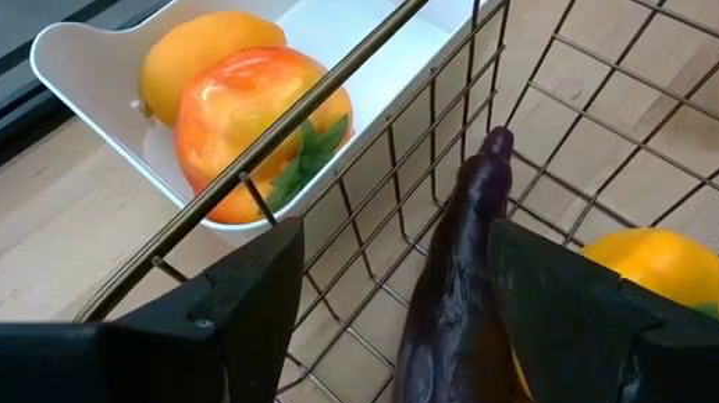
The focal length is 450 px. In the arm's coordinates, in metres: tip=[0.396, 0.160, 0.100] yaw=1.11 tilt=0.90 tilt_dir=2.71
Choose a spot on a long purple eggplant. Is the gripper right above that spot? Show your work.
Long purple eggplant: pixel (463, 286)
Going straight down, the gripper lands at: (386, 334)
Offset right in the picture ~ 0.025 m
Offset up in the picture ~ 0.004 m
Picture right, in the arm's axes = (cos(yaw), sin(yaw)) = (cos(1.11), sin(1.11)) = (0.445, 0.896)
Picture up, in the arm's axes = (-sin(yaw), cos(yaw)) = (-0.896, 0.445)
Move = offset right * picture right + offset up * picture up = 0.025 * (0.445, 0.896) + 0.004 * (-0.896, 0.445) = (0.008, 0.024) m
New position = tip + move = (0.396, 0.160) + (0.008, 0.024) = (0.404, 0.184) m
Distance to move = sqrt(0.008**2 + 0.024**2) = 0.025 m
Lined up (within 0.02 m)? 0.025 >= 0.02, so no
